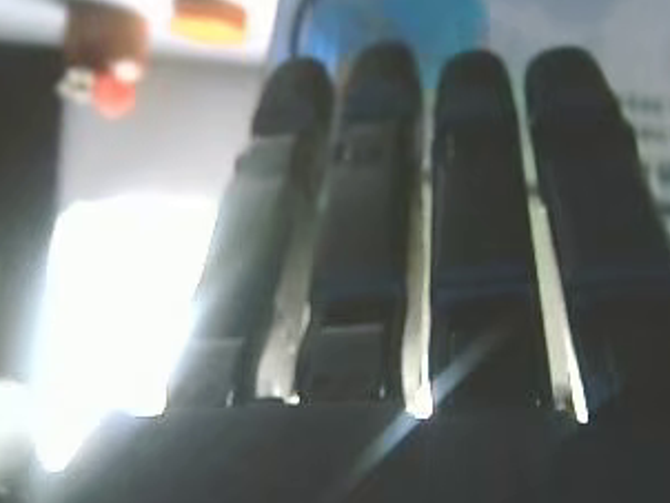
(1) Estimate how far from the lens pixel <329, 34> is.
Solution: approximately 8.0 inches
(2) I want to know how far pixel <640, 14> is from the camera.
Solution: approximately 8.0 inches
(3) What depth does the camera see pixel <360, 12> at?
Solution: approximately 8.0 inches
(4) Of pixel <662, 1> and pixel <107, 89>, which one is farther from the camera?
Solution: pixel <107, 89>
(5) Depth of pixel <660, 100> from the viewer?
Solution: approximately 8.0 inches
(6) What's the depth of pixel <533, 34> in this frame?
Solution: approximately 8.0 inches
